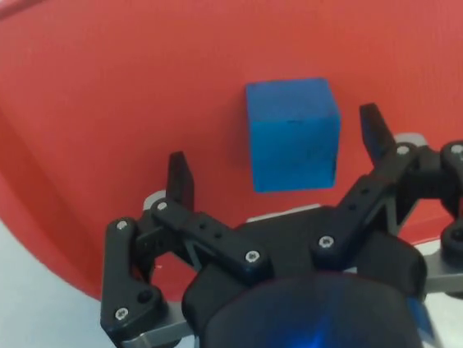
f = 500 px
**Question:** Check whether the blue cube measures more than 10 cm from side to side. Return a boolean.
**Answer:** false

